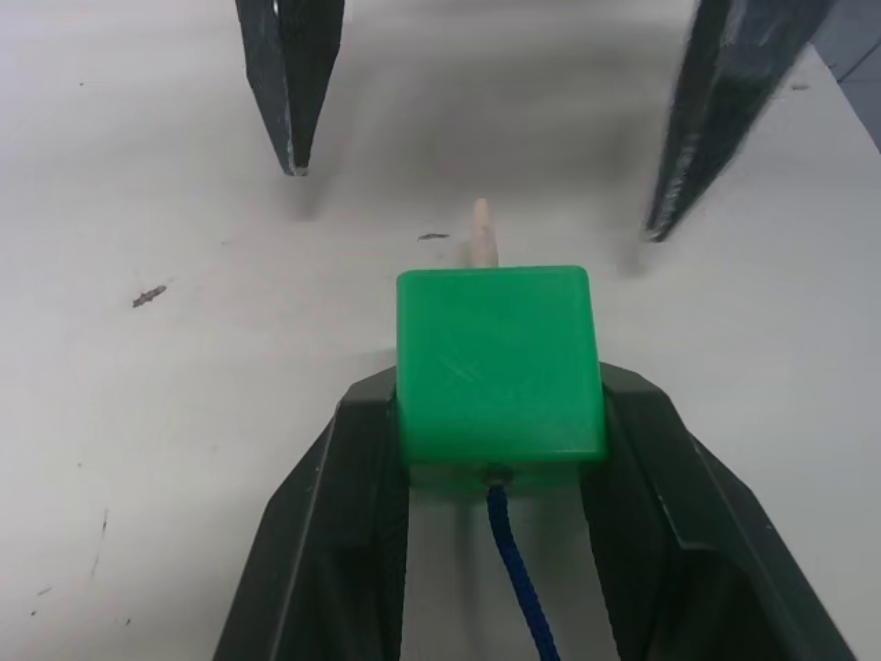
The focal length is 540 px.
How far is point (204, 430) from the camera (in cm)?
10.2
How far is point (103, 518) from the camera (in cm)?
9.6
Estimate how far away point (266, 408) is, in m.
0.103
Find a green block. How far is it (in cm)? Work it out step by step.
Location: (501, 360)
Edge pixels: (396, 384), (599, 370)
Span in the image = √((599 - 396)² + (384 - 370)²) = 203 px
Real span ≈ 2.8 cm
Distance from the camera = focal length × real span / span in the image = 540 × 2.8 / 203 = 7.4 cm
